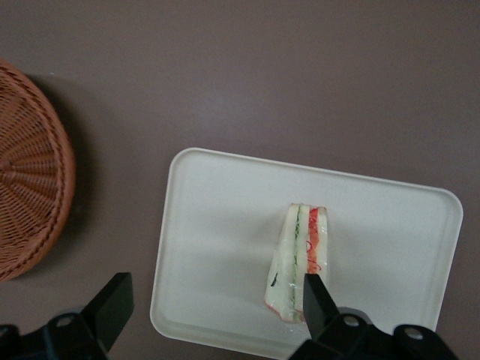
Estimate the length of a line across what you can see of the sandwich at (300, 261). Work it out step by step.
Physical size ~ 14.1 cm
Opposite edges: (285, 321), (315, 207)
Apparent size = sqrt((315 - 285)**2 + (321 - 207)**2) = 118 px
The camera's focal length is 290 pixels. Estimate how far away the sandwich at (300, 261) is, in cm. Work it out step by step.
Depth = focal length * physical size / apparent size = 290 * 14.1 / 118 = 34.7 cm
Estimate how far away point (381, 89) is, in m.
0.364
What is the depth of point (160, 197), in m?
0.395
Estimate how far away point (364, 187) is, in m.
0.375
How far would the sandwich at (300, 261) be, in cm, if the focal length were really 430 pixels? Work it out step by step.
Depth = focal length * physical size / apparent size = 430 * 14.1 / 118 = 51.4 cm
